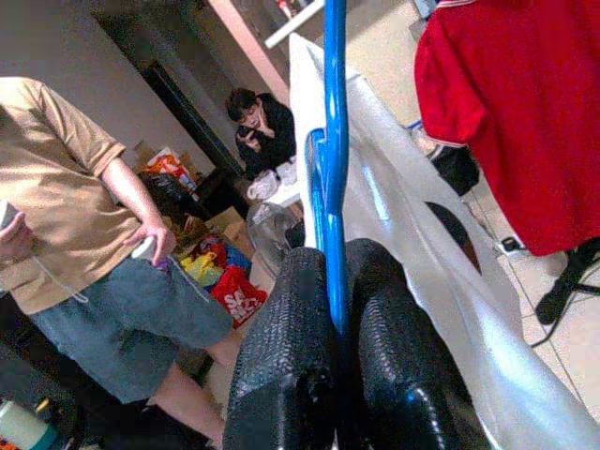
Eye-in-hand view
The surface at (28, 175) sits deeper in the scene than the surface at (325, 185), by 31.5 inches.
Along the camera's viewing axis, the surface at (19, 267) is 34.3 inches out.
Between the surface at (456, 51) and the surface at (92, 320), the one lying at greater depth is the surface at (92, 320).
